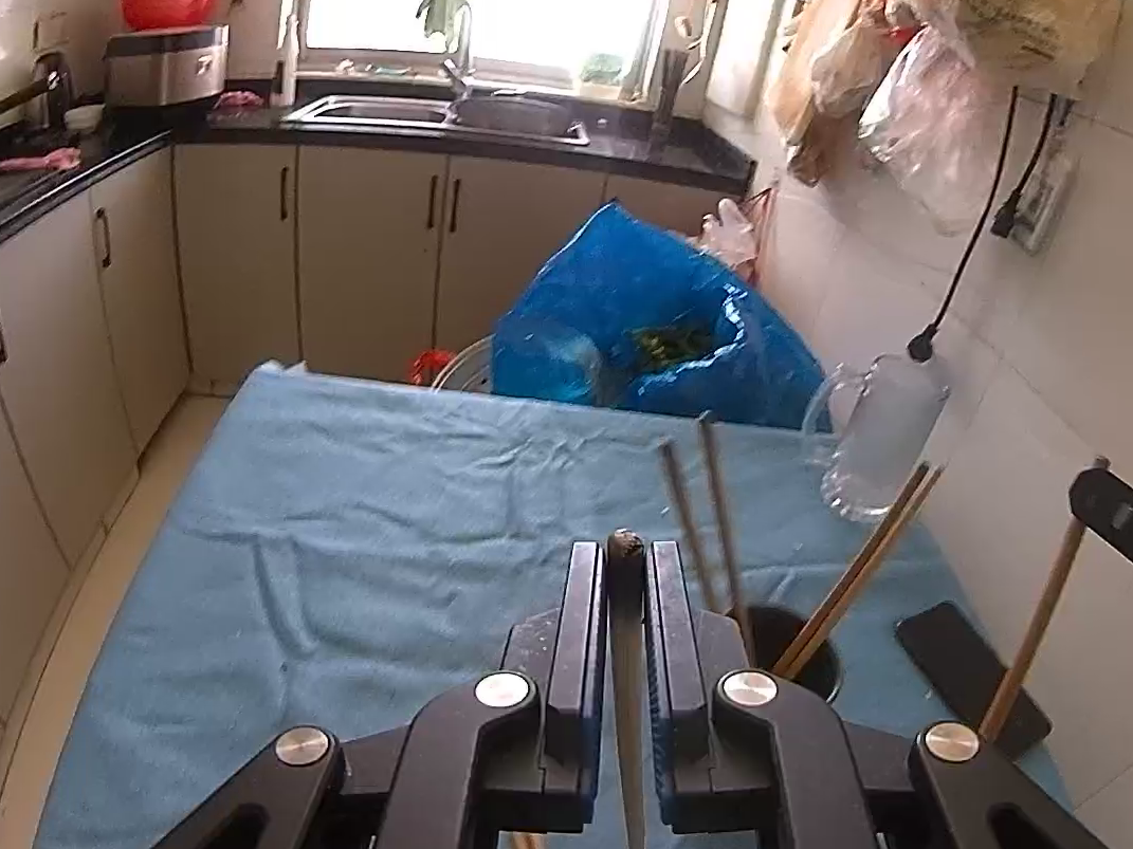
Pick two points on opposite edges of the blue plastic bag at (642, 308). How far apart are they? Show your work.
Physical size ≈ 38.1 cm
Endpoints: (523, 294), (790, 327)
Apparent size = √((790 − 523)² + (327 − 294)²) = 269 px
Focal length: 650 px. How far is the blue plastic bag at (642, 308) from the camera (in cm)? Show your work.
Distance = focal length × physical size / apparent size = 650 × 38.1 / 269 = 92.1 cm
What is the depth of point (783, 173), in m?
1.319
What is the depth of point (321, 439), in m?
0.546
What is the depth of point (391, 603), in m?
0.422
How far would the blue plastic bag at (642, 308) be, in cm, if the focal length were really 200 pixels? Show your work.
Distance = focal length × physical size / apparent size = 200 × 38.1 / 269 = 28.3 cm
